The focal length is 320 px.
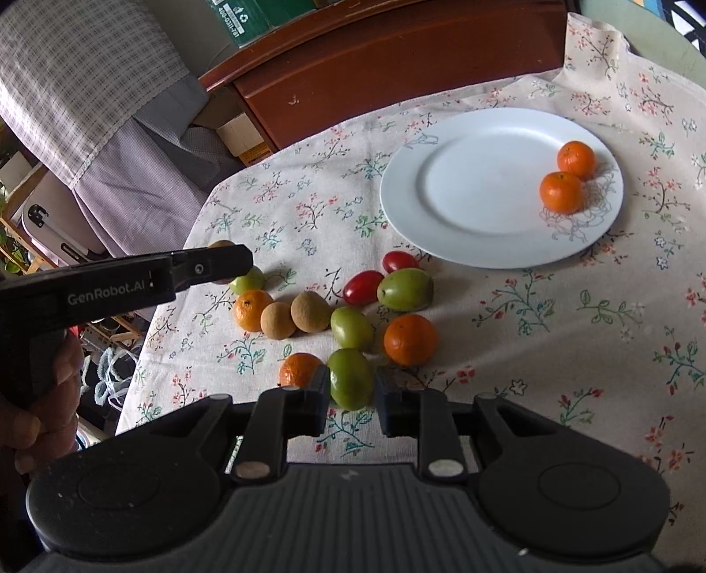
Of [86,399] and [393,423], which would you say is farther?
[86,399]

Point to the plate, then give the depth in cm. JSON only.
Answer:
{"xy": [463, 229], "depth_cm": 22.1}

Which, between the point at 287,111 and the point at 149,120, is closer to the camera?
the point at 287,111

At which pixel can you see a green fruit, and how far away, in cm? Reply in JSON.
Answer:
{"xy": [351, 378], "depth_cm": 14.5}

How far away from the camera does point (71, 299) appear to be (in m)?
0.08

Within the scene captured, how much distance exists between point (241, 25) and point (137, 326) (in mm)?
872

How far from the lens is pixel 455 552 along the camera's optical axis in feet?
0.12

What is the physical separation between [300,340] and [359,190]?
158mm

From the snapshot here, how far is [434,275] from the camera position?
0.706 ft

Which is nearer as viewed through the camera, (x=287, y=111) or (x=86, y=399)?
(x=287, y=111)

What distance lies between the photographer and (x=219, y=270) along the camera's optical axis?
154 millimetres

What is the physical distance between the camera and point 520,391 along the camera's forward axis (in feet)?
0.49

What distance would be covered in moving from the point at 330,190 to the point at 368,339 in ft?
0.63

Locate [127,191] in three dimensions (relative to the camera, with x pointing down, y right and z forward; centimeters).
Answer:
(-20.6, -43.6, 51.8)

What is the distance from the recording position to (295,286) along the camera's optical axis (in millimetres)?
270

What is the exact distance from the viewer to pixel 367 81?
33.8 centimetres

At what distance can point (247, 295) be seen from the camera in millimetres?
248

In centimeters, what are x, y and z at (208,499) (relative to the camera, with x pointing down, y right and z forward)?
(3.5, -2.4, 4.5)

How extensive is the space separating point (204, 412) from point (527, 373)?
15.4 centimetres
